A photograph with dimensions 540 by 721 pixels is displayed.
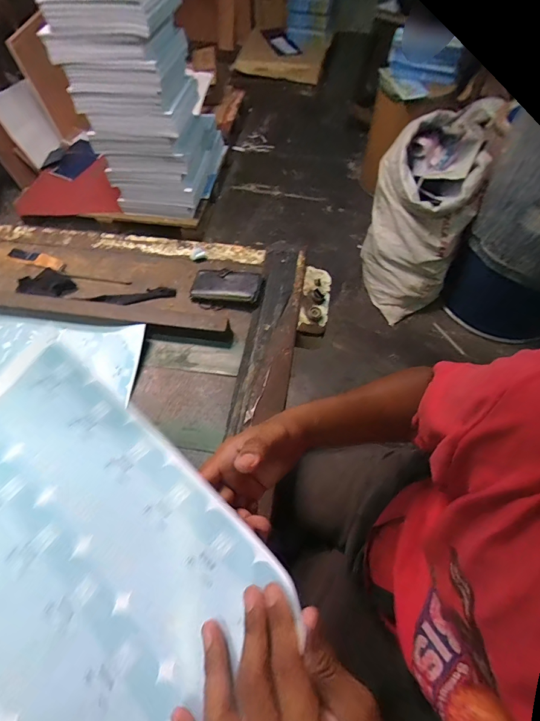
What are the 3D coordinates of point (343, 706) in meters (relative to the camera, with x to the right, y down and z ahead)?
(0.044, 0.206, 0.209)

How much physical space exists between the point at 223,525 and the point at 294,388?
1.265 m

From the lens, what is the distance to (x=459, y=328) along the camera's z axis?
161.0 centimetres

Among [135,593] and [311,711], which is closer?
[311,711]

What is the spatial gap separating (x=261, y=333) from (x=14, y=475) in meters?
0.477

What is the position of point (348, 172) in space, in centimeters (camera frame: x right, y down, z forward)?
(55.4, -132.3, 245.6)

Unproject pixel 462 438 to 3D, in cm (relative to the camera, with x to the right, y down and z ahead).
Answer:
(16.5, 6.6, 29.9)

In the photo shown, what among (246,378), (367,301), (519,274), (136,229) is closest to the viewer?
(246,378)

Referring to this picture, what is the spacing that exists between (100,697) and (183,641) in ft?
0.204

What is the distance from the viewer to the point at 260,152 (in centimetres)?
245.3

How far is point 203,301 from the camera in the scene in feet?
2.536

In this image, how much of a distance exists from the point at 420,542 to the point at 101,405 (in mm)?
405

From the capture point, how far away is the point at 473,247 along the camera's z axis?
134.9cm

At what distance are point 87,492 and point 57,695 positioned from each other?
0.431ft

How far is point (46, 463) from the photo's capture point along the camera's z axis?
31.0cm

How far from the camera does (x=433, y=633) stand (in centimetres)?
39.2

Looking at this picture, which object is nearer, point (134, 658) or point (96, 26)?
point (134, 658)

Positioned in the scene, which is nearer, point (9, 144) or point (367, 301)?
point (367, 301)

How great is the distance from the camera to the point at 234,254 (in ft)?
2.801

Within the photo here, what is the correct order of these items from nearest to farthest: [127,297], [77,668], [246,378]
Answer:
[77,668] → [246,378] → [127,297]

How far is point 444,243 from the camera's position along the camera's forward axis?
139.5 cm

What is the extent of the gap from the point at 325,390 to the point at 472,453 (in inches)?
50.82

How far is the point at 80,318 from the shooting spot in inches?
28.99
